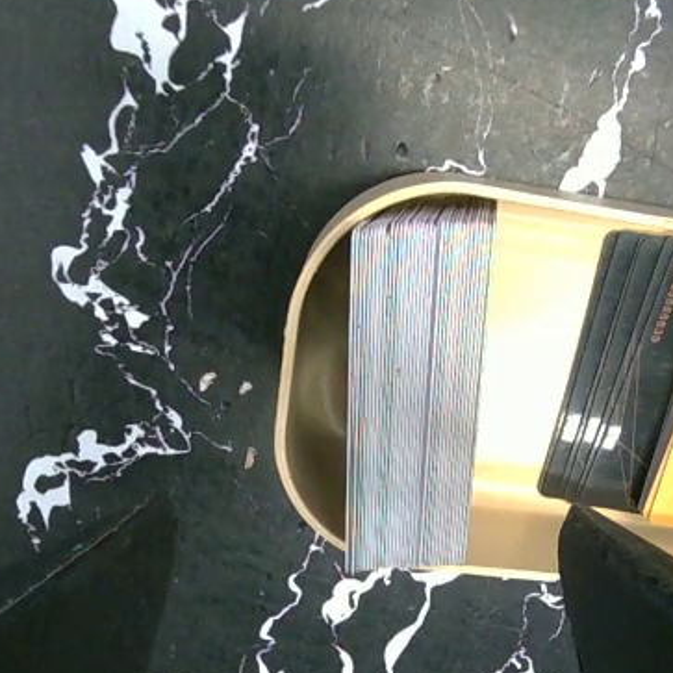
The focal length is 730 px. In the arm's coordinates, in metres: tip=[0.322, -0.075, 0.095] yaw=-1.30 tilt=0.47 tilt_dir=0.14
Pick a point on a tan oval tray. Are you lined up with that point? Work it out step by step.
Tan oval tray: at (316, 408)
Spot straight below the gripper: (359, 469)
Offset right in the picture ≈ -0.011 m
Offset up in the picture ≈ -0.003 m
Picture right, in the arm's axes = (cos(yaw), sin(yaw)) = (cos(-1.30), sin(-1.30)) = (0.267, -0.964)
Picture up, in the arm's axes = (-sin(yaw), cos(yaw)) = (0.964, 0.267)
Move = offset right * picture right + offset up * picture up = -0.011 * (0.267, -0.964) + (-0.003) * (0.964, 0.267) = (-0.006, 0.010) m
Goal = tip + move = (0.322, -0.075) + (-0.006, 0.010) = (0.316, -0.065) m
Length of the move = sqrt((-0.006)^2 + 0.010^2) = 0.012 m
Lined up (within 0.02 m)? 0.012 < 0.02, so yes
